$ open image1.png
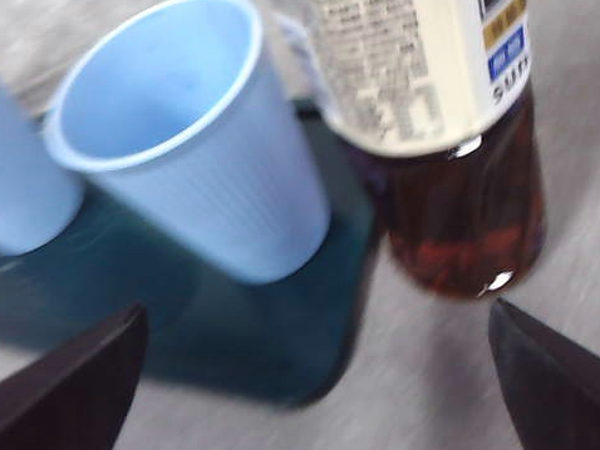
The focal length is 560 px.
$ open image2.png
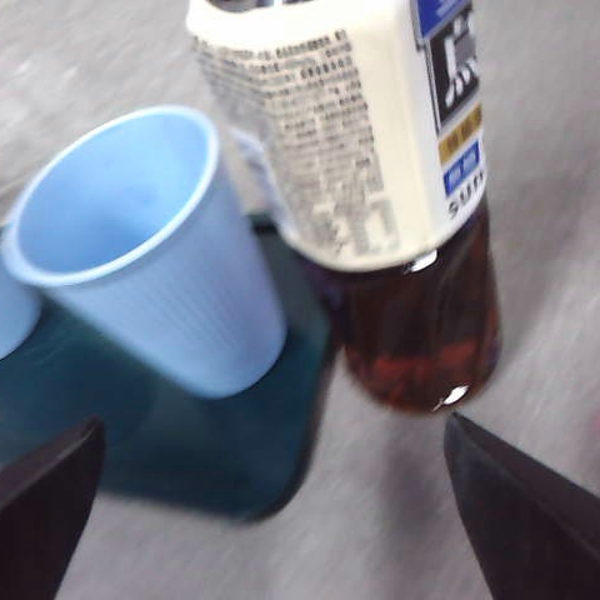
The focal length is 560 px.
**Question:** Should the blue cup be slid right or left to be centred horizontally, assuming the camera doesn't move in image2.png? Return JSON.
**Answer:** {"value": "right"}

